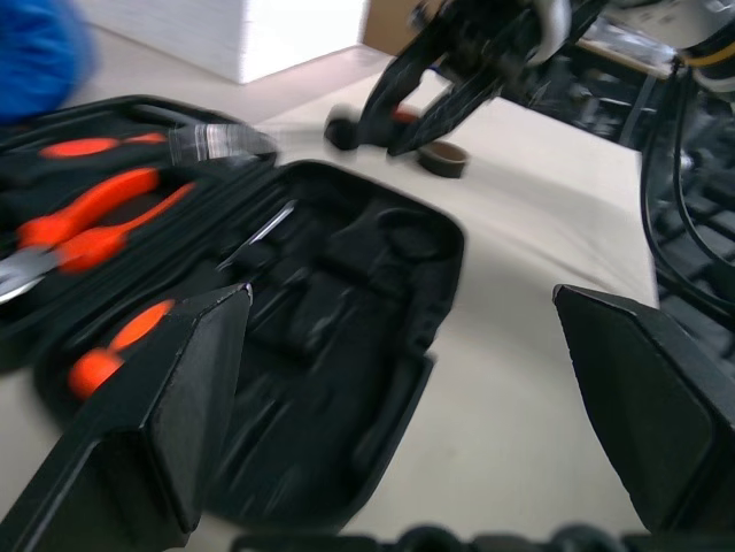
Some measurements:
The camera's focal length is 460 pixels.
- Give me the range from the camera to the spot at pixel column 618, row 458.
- 77 millimeters
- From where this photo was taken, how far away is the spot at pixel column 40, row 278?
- 181 millimeters
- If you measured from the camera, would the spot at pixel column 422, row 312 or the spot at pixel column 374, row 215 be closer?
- the spot at pixel column 422, row 312
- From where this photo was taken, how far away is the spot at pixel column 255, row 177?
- 284 millimeters
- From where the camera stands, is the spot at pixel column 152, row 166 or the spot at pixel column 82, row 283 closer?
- the spot at pixel column 82, row 283
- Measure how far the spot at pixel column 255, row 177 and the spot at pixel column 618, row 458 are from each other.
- 254 millimeters
